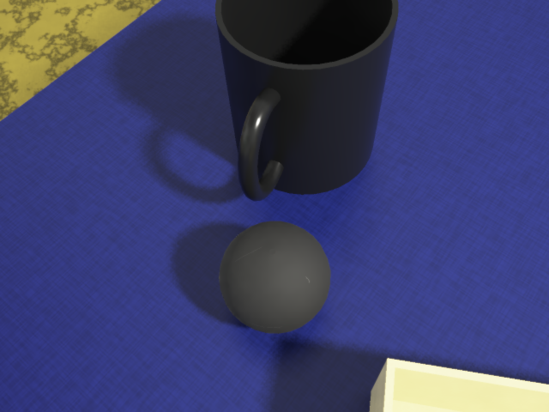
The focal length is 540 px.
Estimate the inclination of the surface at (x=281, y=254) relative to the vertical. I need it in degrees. 81
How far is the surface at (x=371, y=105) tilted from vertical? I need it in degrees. 0
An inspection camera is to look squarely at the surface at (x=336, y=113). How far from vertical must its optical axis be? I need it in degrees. 90
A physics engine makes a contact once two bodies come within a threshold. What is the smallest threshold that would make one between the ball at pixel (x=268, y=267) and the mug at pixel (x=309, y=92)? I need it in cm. 1.4
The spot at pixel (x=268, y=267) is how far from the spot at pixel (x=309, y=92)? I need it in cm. 8.5
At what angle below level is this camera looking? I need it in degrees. 59
